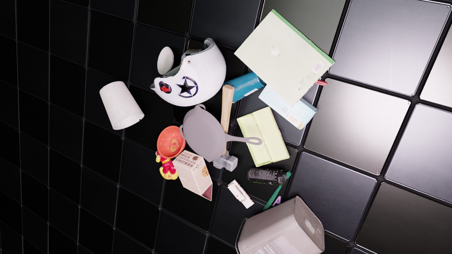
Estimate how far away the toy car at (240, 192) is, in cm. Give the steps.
Opposite edges: (230, 182), (250, 206)
True size ≈ 11.6 cm
Size in pixels = √((250 - 230)² + (206 - 182)²) = 31 px
Focal length ≈ 320 px
Distance from the camera = focal length · true size / size in pixels = 320 · 11.6 / 31 = 119.7 cm
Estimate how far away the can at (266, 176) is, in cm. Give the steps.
Opposite edges: (247, 174), (286, 178)
True size ≈ 13.7 cm
Size in pixels = √((286 - 247)² + (178 - 174)²) = 39 px
Distance from the camera = focal length · true size / size in pixels = 320 · 13.7 / 39 = 112.4 cm
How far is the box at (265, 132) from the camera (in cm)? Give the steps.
Opposite edges: (254, 111), (274, 162)
True size ≈ 18.7 cm
Size in pixels = √((274 - 254)² + (162 - 111)²) = 55 px
Distance from the camera = focal length · true size / size in pixels = 320 · 18.7 / 55 = 108.8 cm
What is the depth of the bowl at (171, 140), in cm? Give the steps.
Opposite edges: (171, 125), (171, 158)
True size ≈ 12.8 cm
Size in pixels = 158 - 125 = 33 px
Distance from the camera = focal length · true size / size in pixels = 320 · 12.8 / 33 = 124.1 cm
